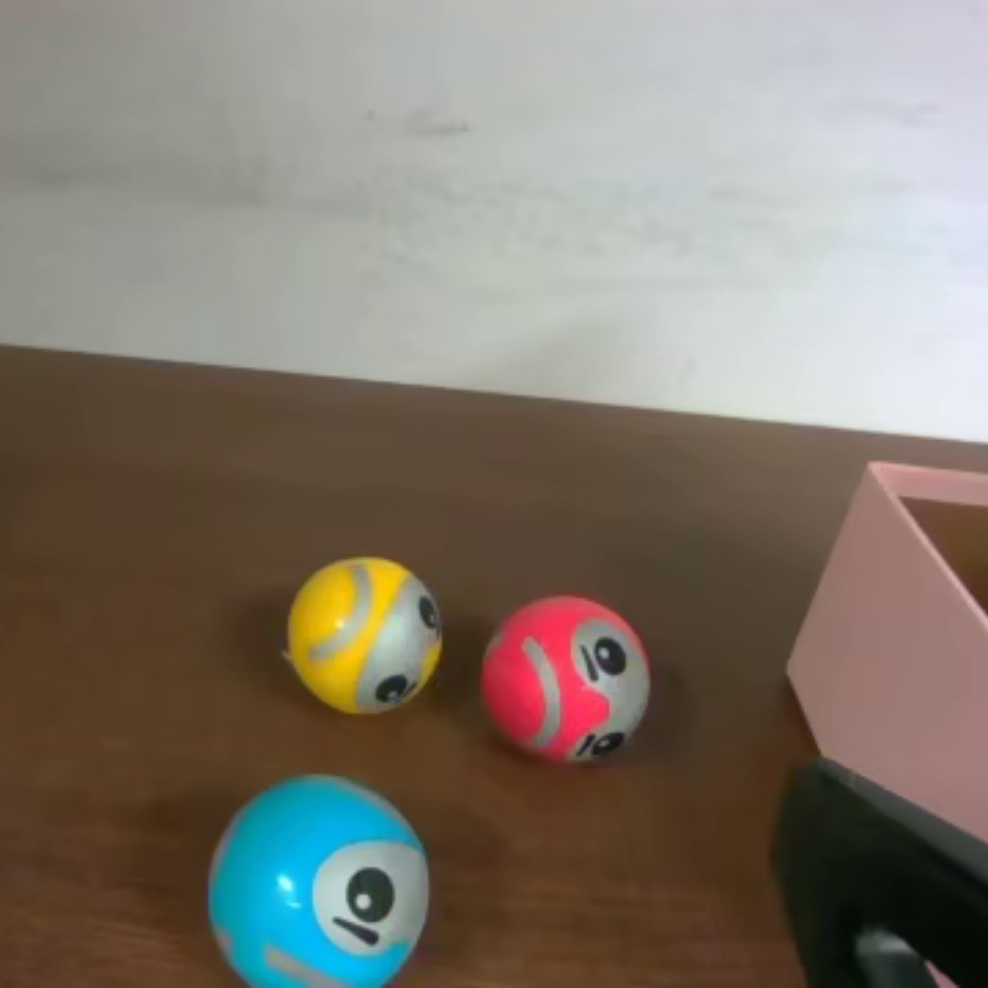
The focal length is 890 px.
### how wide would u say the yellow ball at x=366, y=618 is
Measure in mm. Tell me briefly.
The physical width of the yellow ball at x=366, y=618 comes out to 56 mm.

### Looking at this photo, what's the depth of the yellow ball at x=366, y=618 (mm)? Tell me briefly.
From the lens, the yellow ball at x=366, y=618 is about 321 mm away.

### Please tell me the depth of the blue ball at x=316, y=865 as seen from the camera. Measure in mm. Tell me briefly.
Seen from the camera, the blue ball at x=316, y=865 lies at a depth of 221 mm.

